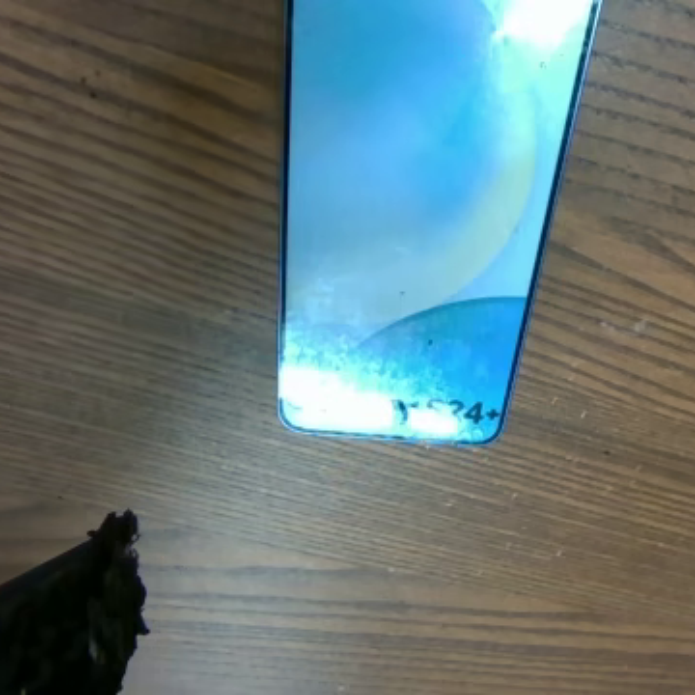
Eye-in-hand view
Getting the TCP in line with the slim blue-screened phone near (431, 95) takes 0.1 in left and 2.4 in up.
